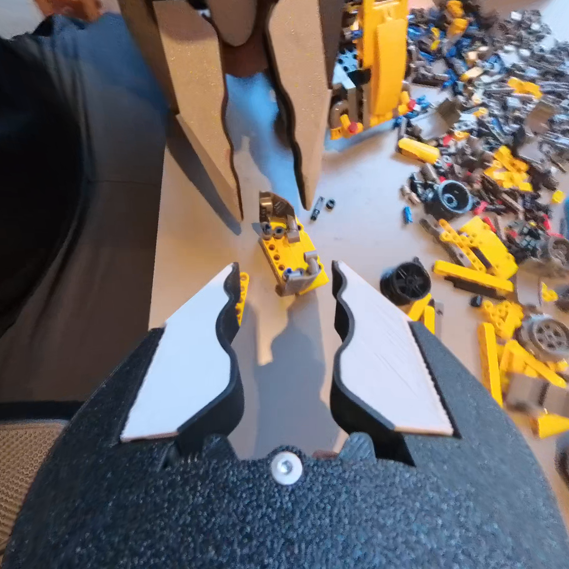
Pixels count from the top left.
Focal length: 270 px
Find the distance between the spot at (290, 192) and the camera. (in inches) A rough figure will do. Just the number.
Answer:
9
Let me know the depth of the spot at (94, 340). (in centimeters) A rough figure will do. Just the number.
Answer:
25
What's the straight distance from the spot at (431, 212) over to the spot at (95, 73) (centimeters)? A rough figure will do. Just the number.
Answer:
39
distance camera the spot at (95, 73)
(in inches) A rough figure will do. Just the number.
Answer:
13
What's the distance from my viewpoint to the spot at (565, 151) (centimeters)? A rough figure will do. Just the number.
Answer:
28
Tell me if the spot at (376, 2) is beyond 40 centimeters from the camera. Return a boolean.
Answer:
false
